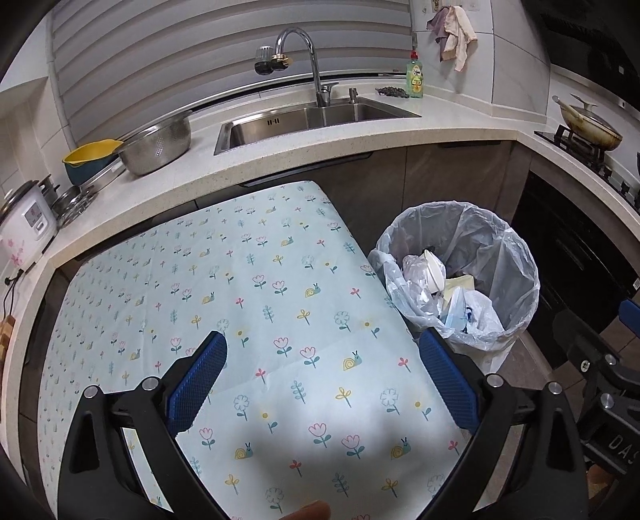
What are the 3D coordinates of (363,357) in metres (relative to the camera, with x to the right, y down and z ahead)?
(0.041, 0.093, 0.221)

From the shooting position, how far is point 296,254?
333 mm

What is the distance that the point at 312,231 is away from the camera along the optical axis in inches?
14.22

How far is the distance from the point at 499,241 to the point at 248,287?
1.256 feet

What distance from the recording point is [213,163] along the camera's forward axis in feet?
1.532

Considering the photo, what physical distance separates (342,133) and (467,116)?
52.3cm

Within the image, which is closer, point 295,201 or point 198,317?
point 198,317

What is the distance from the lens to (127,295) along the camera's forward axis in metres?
0.319

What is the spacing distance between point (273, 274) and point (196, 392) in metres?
0.238

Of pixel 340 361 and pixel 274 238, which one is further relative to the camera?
pixel 274 238

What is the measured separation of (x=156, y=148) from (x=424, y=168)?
0.726m

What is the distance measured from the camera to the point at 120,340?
25.7 cm

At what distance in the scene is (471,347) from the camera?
0.718 feet

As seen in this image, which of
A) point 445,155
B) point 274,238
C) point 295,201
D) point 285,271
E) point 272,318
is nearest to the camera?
point 272,318

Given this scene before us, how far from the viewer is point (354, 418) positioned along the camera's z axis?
18.0cm

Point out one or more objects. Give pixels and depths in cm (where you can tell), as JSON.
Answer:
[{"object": "white rice cooker", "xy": [24, 224]}, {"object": "steel colander", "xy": [156, 142], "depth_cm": 49.0}, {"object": "yellow bowl", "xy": [90, 150]}, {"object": "sink", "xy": [312, 118], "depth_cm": 84.3}, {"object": "flowered tablecloth", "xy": [256, 288], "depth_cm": 29.8}]

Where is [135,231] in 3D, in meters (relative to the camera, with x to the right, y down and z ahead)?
(-0.424, -0.064, 0.445)

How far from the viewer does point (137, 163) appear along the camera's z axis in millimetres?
504
